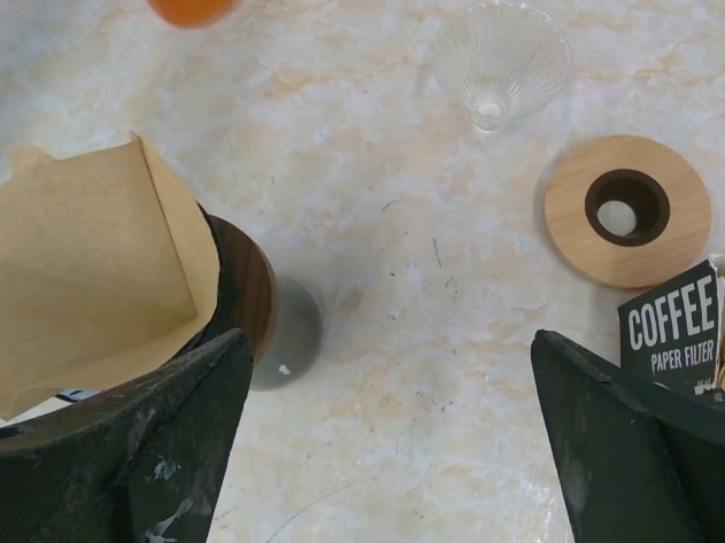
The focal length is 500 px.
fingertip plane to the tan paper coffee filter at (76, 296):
5.4 centimetres
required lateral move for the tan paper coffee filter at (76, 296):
left
